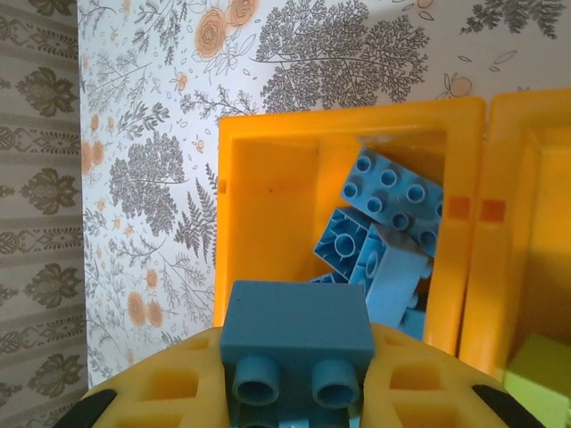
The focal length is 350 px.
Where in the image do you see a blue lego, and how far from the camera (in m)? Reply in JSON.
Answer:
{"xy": [297, 332], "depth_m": 0.076}

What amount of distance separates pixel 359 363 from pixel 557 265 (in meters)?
0.132

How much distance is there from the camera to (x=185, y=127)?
32.4cm

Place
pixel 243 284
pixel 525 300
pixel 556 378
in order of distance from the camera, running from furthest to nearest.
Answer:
pixel 525 300 > pixel 556 378 > pixel 243 284

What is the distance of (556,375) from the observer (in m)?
0.121

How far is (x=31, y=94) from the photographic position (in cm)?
47.9

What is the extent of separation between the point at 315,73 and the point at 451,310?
0.578 feet

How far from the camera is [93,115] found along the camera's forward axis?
445 mm

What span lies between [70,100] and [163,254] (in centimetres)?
33.0

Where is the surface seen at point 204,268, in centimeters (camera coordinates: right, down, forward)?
(-7.6, 5.0, 31.8)

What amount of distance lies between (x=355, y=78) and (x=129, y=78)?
0.282 meters

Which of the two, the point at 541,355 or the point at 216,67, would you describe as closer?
the point at 541,355

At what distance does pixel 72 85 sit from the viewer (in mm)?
518

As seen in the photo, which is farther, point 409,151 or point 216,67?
point 216,67

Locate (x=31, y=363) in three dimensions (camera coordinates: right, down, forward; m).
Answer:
(-0.375, 0.219, 0.503)

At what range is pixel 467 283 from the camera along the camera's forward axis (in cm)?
11.1

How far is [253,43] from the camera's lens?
265 mm

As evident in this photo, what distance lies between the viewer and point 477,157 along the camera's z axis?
0.106 metres
